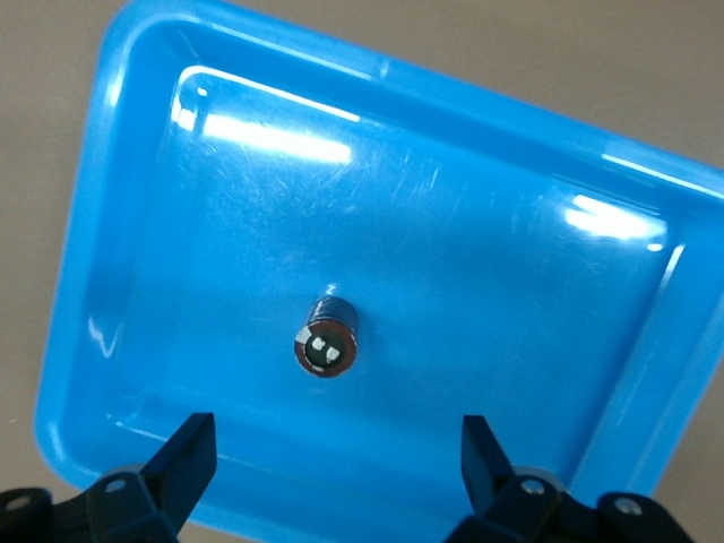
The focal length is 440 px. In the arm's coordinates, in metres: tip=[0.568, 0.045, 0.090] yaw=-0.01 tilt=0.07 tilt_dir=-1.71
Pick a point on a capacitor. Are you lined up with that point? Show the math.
Capacitor: at (325, 344)
Going straight down, the gripper lands at: (349, 358)
Error right in the picture ~ -0.009 m
Error up in the picture ~ 0.022 m
Picture right, in the arm's axes = (cos(yaw), sin(yaw)) = (cos(-0.01), sin(-0.01)) = (1.000, -0.010)
Picture up, in the arm's axes = (-sin(yaw), cos(yaw)) = (0.010, 1.000)
Move = error right * picture right + error up * picture up = -0.009 * (1.000, -0.010) + 0.022 * (0.010, 1.000) = (-0.009, 0.022) m
New position = tip + move = (0.568, 0.045) + (-0.009, 0.022) = (0.559, 0.067) m
Length of the move = sqrt((-0.009)**2 + 0.022**2) = 0.024 m
Lined up (within 0.02 m)? 0.024 >= 0.02, so no
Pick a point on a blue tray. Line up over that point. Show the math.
Blue tray: at (524, 255)
Going straight down, the gripper lands at: (349, 358)
Error right in the picture ~ 0.099 m
Error up in the picture ~ 0.059 m
Picture right, in the arm's axes = (cos(yaw), sin(yaw)) = (cos(-0.01), sin(-0.01)) = (1.000, -0.010)
Picture up, in the arm's axes = (-sin(yaw), cos(yaw)) = (0.010, 1.000)
Move = error right * picture right + error up * picture up = 0.099 * (1.000, -0.010) + 0.059 * (0.010, 1.000) = (0.100, 0.058) m
New position = tip + move = (0.568, 0.045) + (0.100, 0.058) = (0.668, 0.103) m
Length of the move = sqrt(0.100**2 + 0.058**2) = 0.116 m
Lined up already (within 0.02 m)? 0.116 >= 0.02, so no
